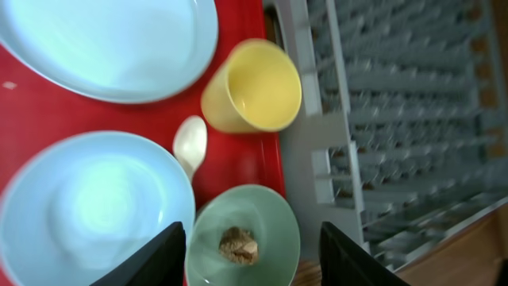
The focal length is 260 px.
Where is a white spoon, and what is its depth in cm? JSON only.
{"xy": [191, 137], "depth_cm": 25.2}
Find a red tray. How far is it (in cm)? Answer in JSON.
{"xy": [46, 114], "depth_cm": 20.3}
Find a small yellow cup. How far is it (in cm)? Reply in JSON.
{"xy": [251, 99], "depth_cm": 28.3}
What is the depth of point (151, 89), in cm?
24.3
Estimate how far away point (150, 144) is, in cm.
19.6
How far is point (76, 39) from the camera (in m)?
0.217
